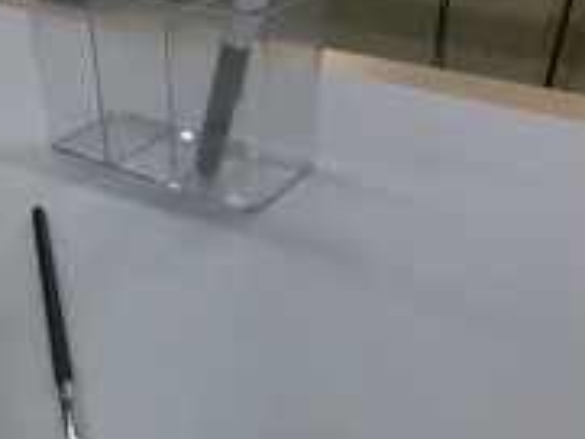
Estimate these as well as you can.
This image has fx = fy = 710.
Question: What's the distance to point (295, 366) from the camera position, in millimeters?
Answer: About 225 millimeters from the camera.

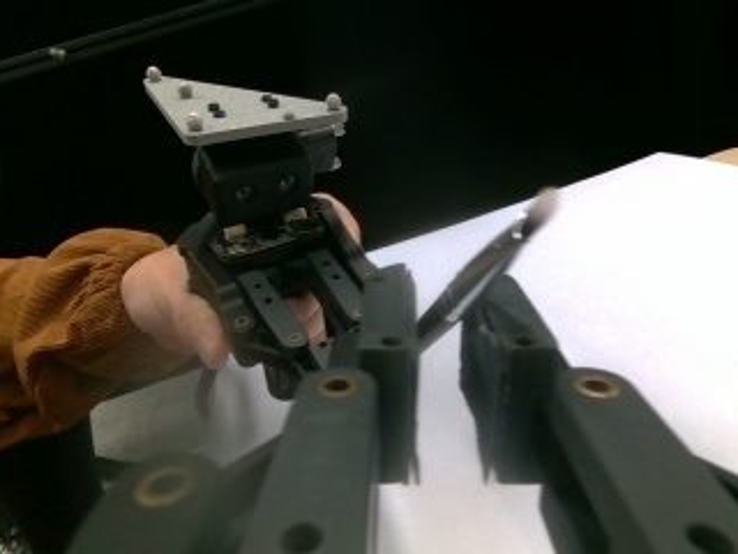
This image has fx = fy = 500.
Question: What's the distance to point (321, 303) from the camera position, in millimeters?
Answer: About 217 millimeters from the camera.

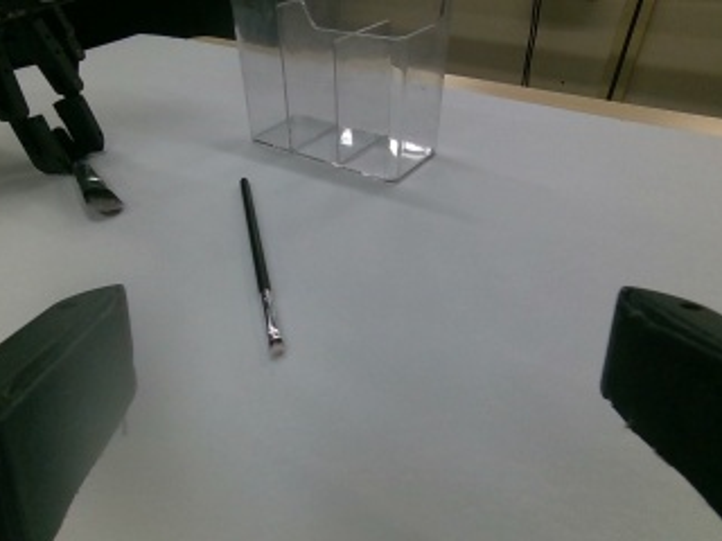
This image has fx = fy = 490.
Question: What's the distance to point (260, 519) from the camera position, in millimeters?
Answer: About 145 millimeters from the camera.

